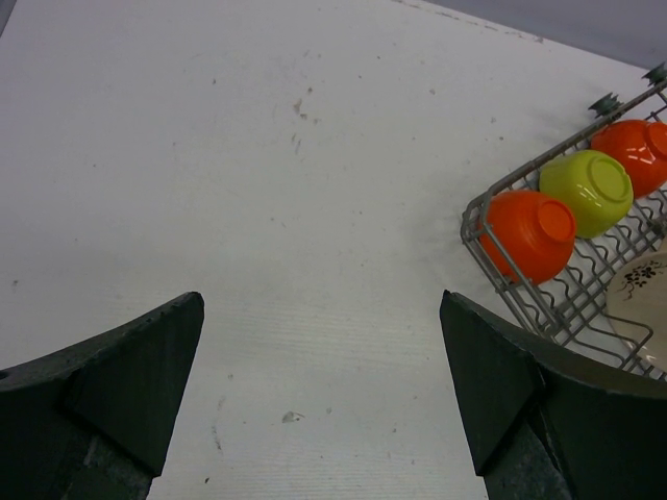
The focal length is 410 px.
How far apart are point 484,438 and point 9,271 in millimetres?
384

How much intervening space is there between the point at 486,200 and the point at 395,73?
206 millimetres

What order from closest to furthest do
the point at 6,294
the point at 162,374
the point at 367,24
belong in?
1. the point at 162,374
2. the point at 6,294
3. the point at 367,24

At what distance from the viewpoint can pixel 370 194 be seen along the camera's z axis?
1.461 ft

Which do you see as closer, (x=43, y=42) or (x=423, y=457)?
(x=423, y=457)

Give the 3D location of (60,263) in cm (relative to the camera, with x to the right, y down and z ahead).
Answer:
(-23.8, 0.8, 34.2)

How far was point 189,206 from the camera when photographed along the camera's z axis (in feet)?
1.27

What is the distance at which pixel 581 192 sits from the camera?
45.9 centimetres

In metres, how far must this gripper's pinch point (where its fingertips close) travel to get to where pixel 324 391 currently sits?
0.24

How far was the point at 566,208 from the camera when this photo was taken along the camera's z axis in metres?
0.42

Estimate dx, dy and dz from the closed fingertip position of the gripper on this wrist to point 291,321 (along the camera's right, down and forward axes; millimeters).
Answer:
(-37, 39, 231)

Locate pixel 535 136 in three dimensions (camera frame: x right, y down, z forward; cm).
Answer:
(26.4, -15.7, 54.5)

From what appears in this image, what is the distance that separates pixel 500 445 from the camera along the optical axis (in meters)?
0.10

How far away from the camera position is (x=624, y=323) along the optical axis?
460 mm

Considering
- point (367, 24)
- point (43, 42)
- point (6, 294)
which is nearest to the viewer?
point (6, 294)

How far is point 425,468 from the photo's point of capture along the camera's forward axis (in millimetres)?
369

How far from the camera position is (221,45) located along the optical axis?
455mm

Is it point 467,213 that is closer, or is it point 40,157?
point 40,157

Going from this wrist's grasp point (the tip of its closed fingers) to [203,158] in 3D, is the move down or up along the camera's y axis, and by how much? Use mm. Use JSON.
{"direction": "up", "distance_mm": 119}

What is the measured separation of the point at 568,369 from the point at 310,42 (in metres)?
0.50

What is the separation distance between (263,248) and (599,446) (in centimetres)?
35.3

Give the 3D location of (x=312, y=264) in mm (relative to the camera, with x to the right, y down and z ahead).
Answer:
(-27, 11, 402)

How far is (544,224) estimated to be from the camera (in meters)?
0.41

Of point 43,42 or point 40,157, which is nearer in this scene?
point 40,157

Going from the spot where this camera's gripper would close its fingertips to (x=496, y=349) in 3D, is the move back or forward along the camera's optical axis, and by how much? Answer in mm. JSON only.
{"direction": "back", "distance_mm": 44}

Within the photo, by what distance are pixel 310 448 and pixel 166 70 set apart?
0.40 metres
